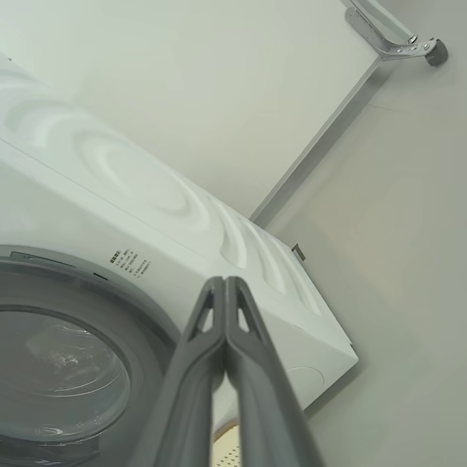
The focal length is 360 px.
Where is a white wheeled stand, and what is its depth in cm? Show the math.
Pixel: (391, 54)
Edge pixels: (381, 59), (402, 24)
Span in the image = √((402 − 381)² + (59 − 24)²) = 41 px
Real span ≈ 9.9 cm
Distance from the camera = focal length × real span ÷ span in the image = 360 × 9.9 ÷ 41 = 86.9 cm
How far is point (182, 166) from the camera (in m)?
1.029
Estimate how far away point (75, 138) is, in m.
0.520
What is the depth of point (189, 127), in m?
0.977
